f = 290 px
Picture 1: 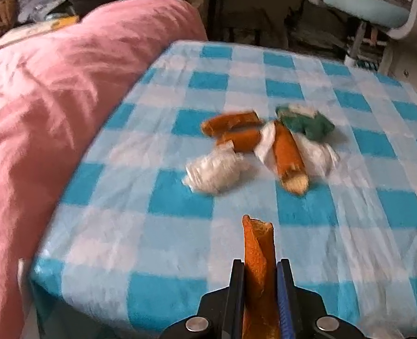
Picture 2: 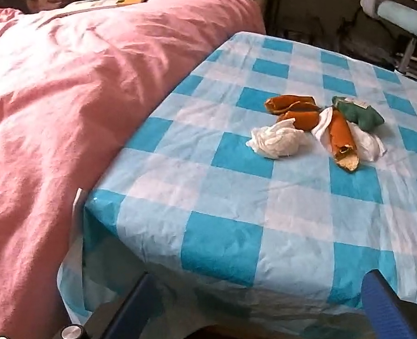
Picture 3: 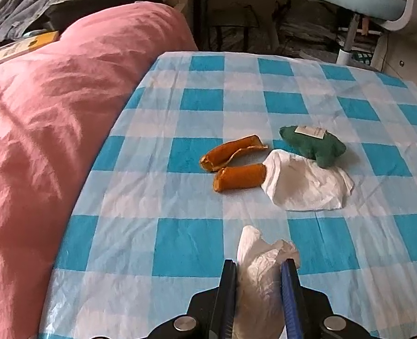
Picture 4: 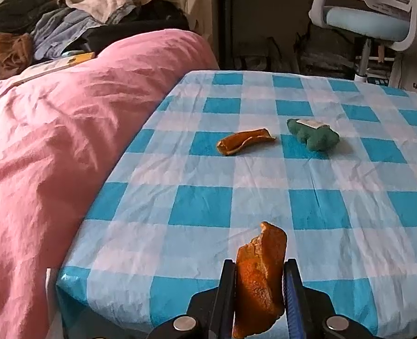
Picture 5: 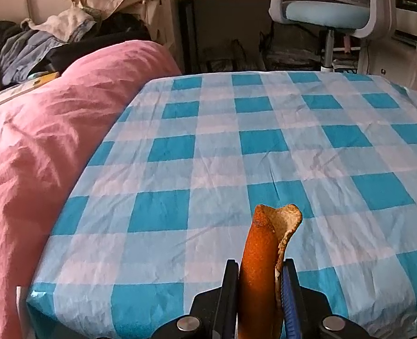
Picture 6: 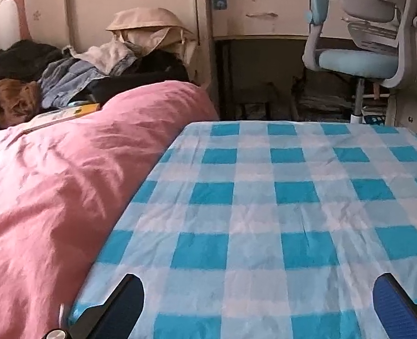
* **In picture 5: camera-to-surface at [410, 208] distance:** 8.7 inches
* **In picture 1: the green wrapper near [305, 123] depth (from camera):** 12.0 inches
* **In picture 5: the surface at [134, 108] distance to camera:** 17.9 inches
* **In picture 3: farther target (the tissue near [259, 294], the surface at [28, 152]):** The surface at [28, 152]
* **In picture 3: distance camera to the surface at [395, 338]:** 5.9 inches
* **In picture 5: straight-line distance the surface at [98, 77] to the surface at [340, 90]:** 17.9 inches
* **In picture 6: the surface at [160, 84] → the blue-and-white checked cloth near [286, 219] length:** 23.2 inches
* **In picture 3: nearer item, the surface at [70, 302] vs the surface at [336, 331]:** The surface at [336, 331]
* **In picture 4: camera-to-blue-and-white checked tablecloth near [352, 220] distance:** 9.3 inches
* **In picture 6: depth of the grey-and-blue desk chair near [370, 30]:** 28.3 inches
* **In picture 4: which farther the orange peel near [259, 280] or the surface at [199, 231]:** The surface at [199, 231]
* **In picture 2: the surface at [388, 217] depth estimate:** 8.6 inches
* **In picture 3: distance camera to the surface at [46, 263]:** 8.0 inches
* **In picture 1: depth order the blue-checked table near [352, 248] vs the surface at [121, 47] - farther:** The surface at [121, 47]
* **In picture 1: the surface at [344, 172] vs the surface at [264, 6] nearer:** The surface at [344, 172]
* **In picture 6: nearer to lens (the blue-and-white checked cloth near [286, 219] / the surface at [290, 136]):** The blue-and-white checked cloth near [286, 219]
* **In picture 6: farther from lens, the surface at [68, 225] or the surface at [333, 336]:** The surface at [68, 225]
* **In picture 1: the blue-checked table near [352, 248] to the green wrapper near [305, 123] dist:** 6.0 inches
